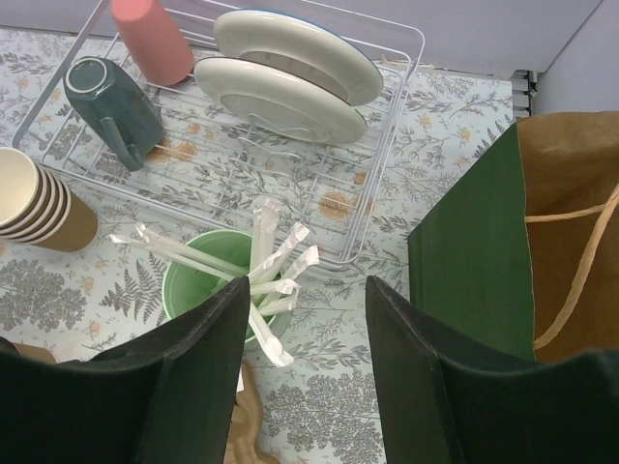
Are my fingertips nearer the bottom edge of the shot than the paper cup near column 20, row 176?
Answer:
Yes.
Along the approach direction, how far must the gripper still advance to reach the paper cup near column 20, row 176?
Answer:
Roughly 8.0 inches.
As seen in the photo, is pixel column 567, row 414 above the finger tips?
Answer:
No.
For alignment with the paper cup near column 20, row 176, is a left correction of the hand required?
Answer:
Yes.
